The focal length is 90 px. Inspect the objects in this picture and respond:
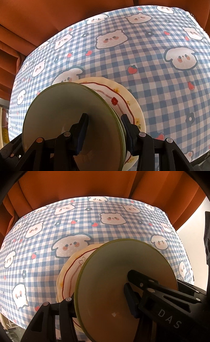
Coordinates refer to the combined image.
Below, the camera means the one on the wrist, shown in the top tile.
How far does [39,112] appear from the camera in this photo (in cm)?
10.2

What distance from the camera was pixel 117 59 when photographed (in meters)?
0.234

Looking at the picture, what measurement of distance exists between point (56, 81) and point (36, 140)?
0.244m

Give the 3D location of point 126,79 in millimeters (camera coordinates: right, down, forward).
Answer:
(48, -13, 207)

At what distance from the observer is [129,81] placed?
203mm

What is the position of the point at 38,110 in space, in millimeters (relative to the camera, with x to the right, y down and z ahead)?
(-90, 32, 101)

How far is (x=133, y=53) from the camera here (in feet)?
0.744

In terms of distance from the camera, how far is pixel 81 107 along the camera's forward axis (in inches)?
4.30

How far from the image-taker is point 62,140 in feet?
0.207

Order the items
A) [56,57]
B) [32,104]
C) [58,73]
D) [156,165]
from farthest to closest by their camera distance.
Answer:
[56,57] → [58,73] → [156,165] → [32,104]

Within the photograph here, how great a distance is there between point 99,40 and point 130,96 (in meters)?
0.223

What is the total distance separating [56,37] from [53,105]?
454 mm

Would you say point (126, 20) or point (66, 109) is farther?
point (126, 20)

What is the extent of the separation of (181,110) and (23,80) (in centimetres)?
67.0

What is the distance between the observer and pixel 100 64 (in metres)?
0.243

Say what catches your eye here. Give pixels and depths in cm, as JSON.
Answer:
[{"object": "green plate", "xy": [62, 114], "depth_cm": 11.8}, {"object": "cream floral plate", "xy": [126, 101], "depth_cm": 13.9}]

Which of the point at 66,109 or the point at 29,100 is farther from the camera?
the point at 29,100

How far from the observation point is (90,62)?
0.841ft
